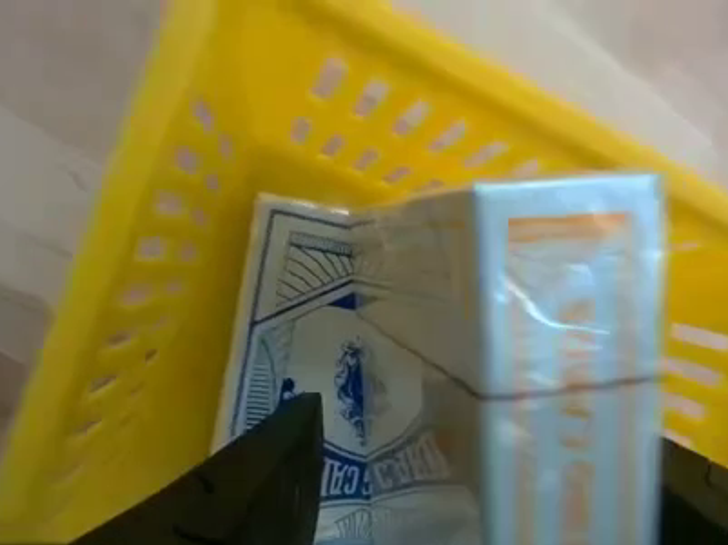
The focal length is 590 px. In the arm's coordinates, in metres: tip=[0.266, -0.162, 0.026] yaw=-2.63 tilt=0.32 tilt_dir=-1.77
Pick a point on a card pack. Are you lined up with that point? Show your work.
Card pack: at (565, 380)
Going straight down, the gripper lands at: (447, 424)
Error right in the image ≈ -0.005 m (measured parallel to the ground, though from here the point appears right of the landing spot)
Error up in the image ≈ 0.020 m
Image right, in the arm's axes = (cos(yaw), sin(yaw)) = (cos(-2.63), sin(-2.63)) = (-0.872, -0.490)
Image up, in the arm's axes = (-sin(yaw), cos(yaw)) = (0.490, -0.872)
Move = error right * image right + error up * image up = -0.005 * (-0.872, -0.490) + 0.020 * (0.490, -0.872) = (0.014, -0.015) m
Target = tip + move = (0.266, -0.162) + (0.014, -0.015) = (0.280, -0.177) m
Distance to move = sqrt(0.014^2 + (-0.015)^2) = 0.021 m
Lined up (within 0.02 m)? 0.021 >= 0.02, so no
